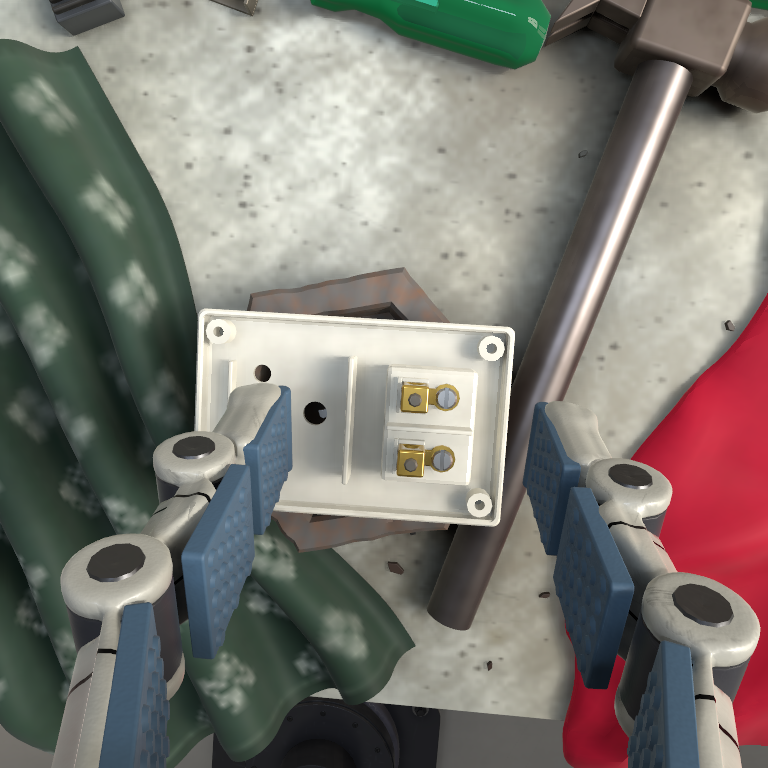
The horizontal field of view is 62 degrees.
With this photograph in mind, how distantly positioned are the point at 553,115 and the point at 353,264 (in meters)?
0.094

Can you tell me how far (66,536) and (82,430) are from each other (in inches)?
1.72

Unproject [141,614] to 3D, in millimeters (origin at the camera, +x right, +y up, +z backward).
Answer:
(-32, -31, -85)

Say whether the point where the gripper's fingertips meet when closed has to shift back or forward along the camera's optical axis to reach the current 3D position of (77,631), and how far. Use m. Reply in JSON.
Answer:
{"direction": "back", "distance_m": 0.049}

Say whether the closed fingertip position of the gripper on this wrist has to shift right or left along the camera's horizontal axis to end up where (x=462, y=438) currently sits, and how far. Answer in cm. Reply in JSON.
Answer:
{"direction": "right", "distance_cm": 1.9}

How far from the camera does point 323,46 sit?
0.797 feet

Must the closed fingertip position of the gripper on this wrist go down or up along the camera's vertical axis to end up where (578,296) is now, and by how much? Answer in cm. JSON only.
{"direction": "up", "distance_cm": 5.0}

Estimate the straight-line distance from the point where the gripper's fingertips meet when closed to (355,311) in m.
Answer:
0.085

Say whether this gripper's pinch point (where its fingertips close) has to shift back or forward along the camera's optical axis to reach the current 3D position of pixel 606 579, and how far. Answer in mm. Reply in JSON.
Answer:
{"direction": "back", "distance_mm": 43}

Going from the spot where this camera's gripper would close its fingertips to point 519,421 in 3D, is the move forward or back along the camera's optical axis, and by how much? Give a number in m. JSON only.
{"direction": "forward", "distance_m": 0.095}

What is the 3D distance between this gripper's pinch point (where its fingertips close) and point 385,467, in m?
0.061

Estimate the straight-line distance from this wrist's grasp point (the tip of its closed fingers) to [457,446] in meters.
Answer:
0.062

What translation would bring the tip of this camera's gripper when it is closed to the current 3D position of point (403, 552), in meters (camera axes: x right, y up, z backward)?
(0.003, -0.049, -0.122)

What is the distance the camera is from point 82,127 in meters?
0.240

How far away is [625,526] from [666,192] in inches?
7.07

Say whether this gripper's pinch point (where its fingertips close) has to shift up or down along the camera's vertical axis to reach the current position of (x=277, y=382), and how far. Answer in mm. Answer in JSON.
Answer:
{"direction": "up", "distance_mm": 19}

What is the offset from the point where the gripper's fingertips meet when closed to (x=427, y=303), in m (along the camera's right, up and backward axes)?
(0.009, 0.045, -0.070)

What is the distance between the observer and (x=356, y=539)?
218 mm

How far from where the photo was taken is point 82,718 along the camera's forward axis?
76mm

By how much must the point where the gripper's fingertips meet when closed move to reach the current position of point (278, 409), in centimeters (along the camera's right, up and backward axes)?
(-2.8, 1.3, -0.1)
